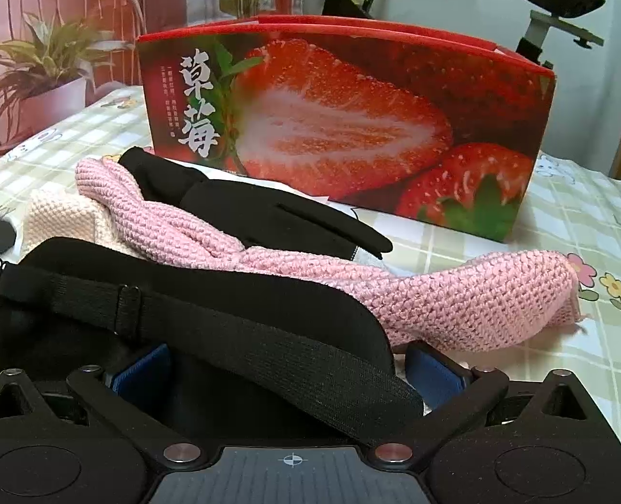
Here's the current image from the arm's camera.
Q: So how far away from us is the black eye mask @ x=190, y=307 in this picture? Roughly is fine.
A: 11 cm
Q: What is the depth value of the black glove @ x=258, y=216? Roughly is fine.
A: 19 cm
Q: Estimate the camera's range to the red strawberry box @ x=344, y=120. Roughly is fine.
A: 23 cm
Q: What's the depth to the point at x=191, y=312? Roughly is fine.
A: 11 cm
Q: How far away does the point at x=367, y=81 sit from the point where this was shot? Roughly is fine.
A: 20 cm
